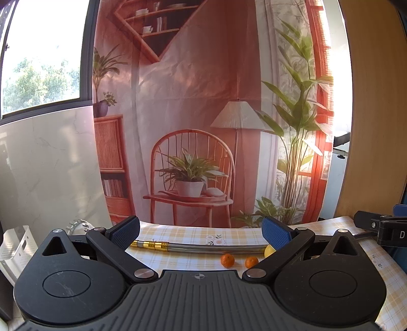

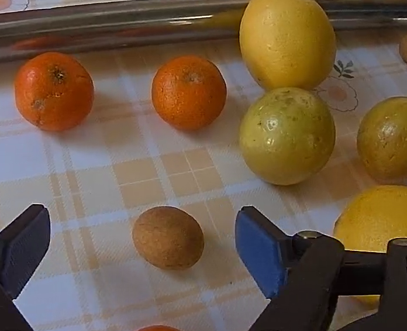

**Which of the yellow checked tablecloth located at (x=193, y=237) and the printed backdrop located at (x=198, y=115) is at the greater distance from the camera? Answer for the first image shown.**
the printed backdrop

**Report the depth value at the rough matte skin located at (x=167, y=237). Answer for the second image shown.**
16.7 cm

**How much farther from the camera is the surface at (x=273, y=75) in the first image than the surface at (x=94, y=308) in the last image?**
54.0 cm

